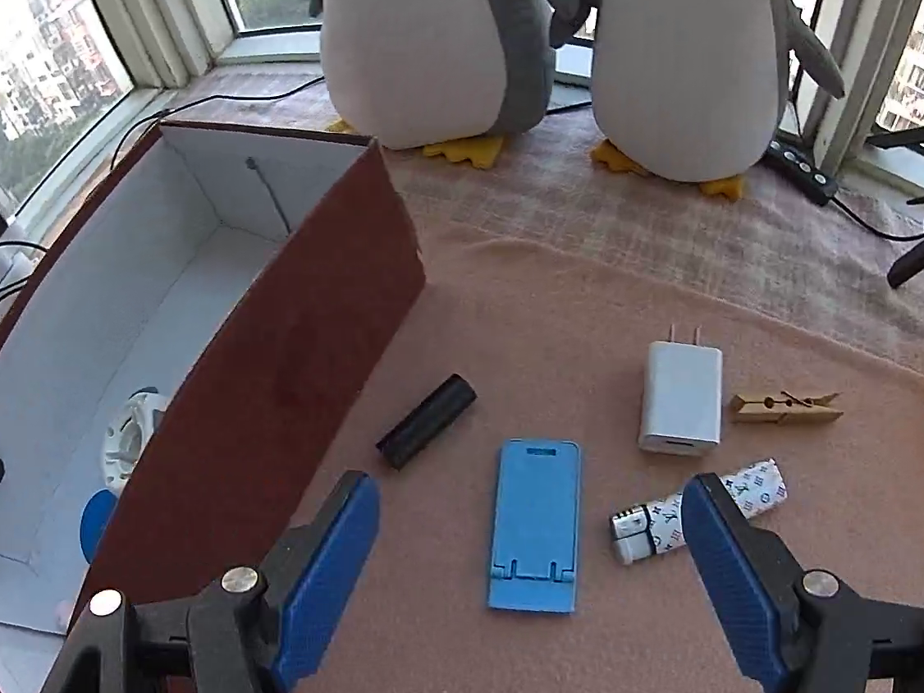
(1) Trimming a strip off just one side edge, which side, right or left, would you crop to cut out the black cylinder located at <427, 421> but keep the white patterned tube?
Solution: left
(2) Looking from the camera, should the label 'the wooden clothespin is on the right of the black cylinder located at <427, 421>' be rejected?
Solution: no
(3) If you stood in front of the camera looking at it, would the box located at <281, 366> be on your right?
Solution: yes
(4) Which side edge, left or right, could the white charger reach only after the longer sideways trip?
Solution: left
